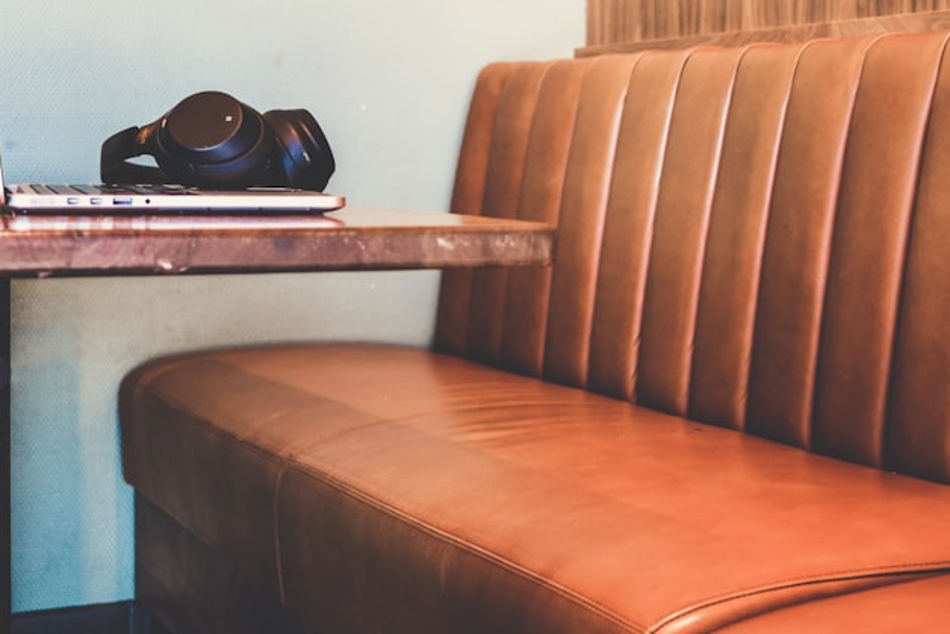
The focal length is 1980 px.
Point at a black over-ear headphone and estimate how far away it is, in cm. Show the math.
Location: (221, 149)
Endpoints: (100, 149), (327, 146)
Apparent size = sqrt((327 - 100)**2 + (149 - 146)**2) = 227 px
Actual size ~ 18.0 cm
Distance from the camera = focal length * actual size / apparent size = 1980 * 18.0 / 227 = 157.0 cm
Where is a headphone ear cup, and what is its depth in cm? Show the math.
Location: (214, 142)
Endpoints: (153, 127), (273, 155)
Apparent size = sqrt((273 - 153)**2 + (155 - 127)**2) = 123 px
Actual size ~ 9.6 cm
Distance from the camera = focal length * actual size / apparent size = 1980 * 9.6 / 123 = 154.5 cm
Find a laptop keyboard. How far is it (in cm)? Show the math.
Location: (100, 189)
Endpoints: (15, 189), (192, 191)
Apparent size = sqrt((192 - 15)**2 + (191 - 189)**2) = 177 px
Actual size ~ 12.8 cm
Distance from the camera = focal length * actual size / apparent size = 1980 * 12.8 / 177 = 143.2 cm
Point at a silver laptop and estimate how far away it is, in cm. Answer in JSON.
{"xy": [99, 191], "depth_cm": 142.0}
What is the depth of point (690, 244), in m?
1.921
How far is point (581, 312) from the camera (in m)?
2.057
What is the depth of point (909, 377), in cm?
164.1
